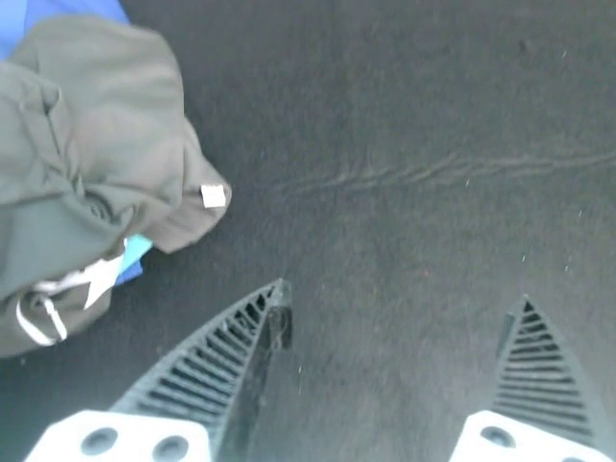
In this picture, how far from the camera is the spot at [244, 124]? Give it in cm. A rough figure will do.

31 centimetres

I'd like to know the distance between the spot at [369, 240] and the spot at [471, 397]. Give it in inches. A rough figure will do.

5 inches

